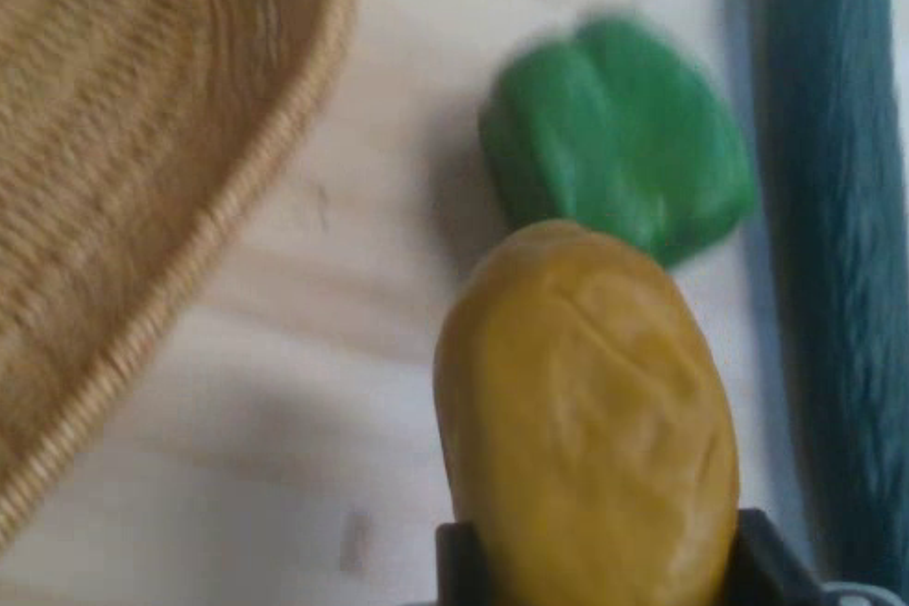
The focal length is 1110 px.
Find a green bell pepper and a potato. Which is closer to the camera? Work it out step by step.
Green bell pepper: at (621, 135), depth ≈ 32.5 cm
Potato: at (593, 459), depth ≈ 16.6 cm
Comparison: 16.6 < 32.5
Closer: potato
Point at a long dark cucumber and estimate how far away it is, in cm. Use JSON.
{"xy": [852, 265], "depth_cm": 34.7}
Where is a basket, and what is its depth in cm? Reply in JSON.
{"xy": [13, 248], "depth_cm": 34.0}
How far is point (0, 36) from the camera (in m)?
0.353
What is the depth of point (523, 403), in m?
0.170
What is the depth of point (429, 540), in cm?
34.1
